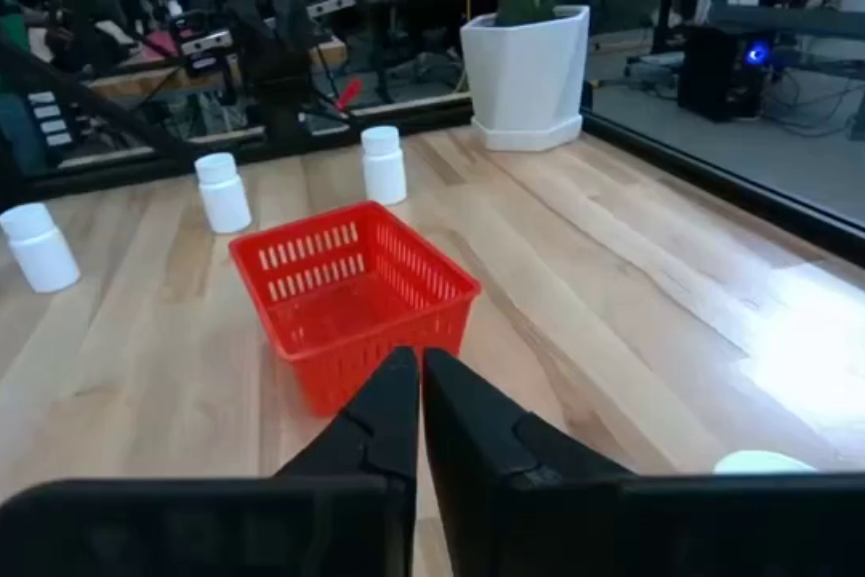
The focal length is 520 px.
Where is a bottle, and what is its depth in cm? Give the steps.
Pixel: (220, 183)
Opposite edges: (202, 198), (244, 188)
Apparent size = √((244 - 202)² + (198 - 188)²) = 43 px
Actual size ≈ 4.1 cm
Depth = focal length × actual size / apparent size = 520 × 4.1 / 43 = 49.6 cm
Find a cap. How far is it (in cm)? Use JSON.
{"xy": [24, 221], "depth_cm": 43.5}
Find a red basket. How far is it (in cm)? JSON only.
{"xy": [359, 290], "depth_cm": 38.8}
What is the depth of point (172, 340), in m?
0.371
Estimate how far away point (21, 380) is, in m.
0.352
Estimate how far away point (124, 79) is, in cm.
154.1
